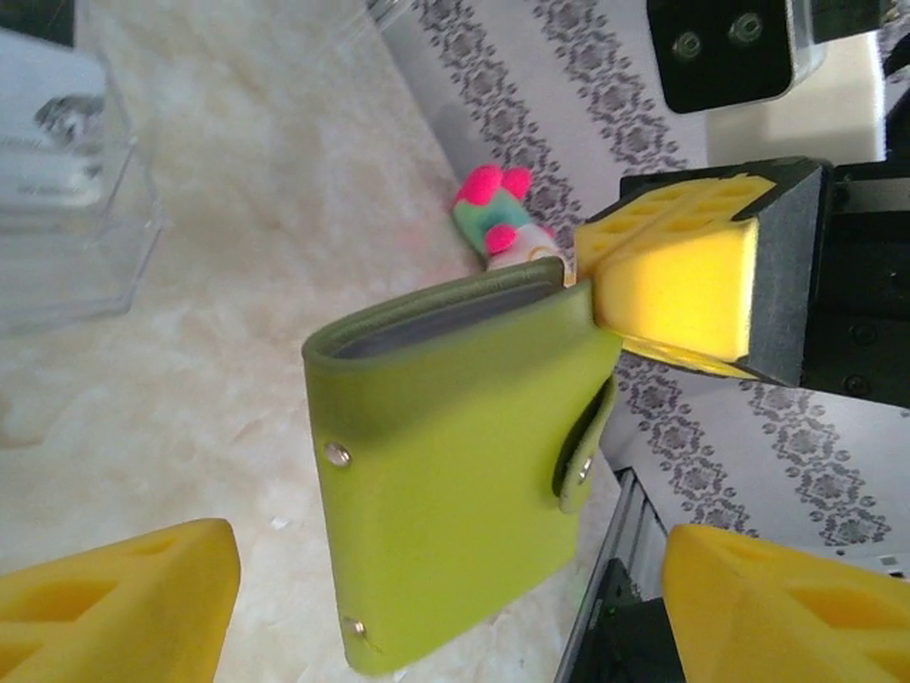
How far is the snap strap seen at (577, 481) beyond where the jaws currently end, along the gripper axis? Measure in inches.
2.1 inches more.
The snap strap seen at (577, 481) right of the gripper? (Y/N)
Y
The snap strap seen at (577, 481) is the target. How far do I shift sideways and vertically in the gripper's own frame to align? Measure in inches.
It's 1.4 inches to the right and 1.1 inches down in the gripper's frame.
